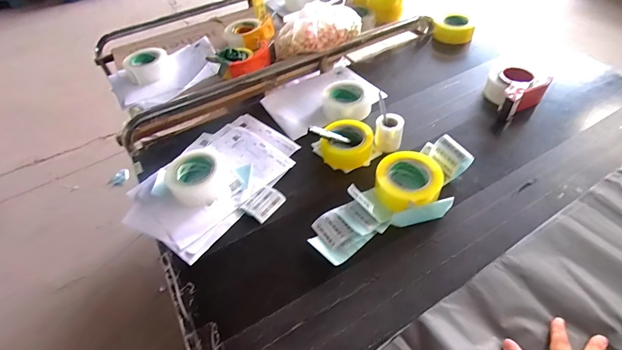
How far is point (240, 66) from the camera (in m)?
0.904
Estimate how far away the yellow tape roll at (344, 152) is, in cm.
74.3
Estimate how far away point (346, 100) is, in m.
0.825
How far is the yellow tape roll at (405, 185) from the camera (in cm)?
65.1
